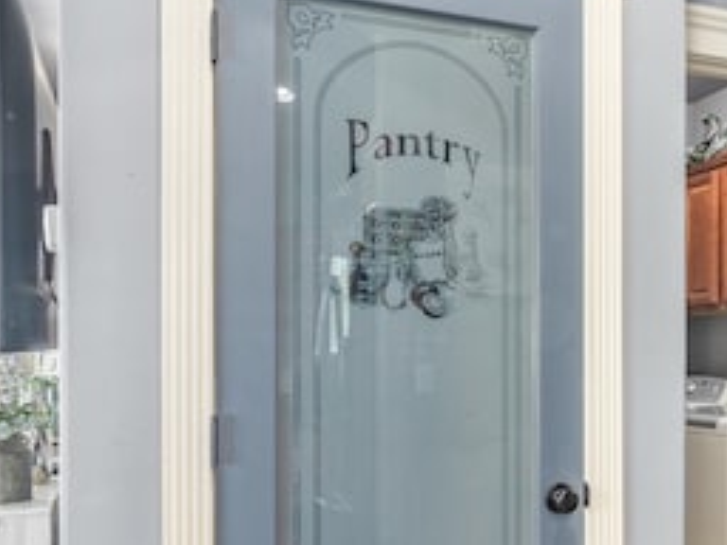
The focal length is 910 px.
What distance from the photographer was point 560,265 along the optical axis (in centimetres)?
197

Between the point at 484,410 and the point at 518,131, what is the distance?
0.61 m

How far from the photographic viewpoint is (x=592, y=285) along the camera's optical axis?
197 centimetres

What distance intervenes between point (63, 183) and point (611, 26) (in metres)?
1.17

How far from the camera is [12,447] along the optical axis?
2.41 metres

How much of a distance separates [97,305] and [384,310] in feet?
1.72

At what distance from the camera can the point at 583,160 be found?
2004 mm

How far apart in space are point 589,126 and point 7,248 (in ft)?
4.39

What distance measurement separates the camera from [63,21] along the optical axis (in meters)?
1.84

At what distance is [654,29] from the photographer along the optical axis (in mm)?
2118

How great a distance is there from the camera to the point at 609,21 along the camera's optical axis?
6.73 ft

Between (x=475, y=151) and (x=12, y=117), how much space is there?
1152 millimetres

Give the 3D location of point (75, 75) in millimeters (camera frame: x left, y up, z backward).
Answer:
(485, 335, -1810)

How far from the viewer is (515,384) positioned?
194 cm

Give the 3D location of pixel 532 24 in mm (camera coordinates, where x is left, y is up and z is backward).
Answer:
(-371, 532, -2017)

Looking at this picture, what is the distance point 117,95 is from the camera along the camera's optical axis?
182cm

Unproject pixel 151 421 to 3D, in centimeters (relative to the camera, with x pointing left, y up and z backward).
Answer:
(38, -28, -177)

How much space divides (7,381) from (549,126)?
1475mm
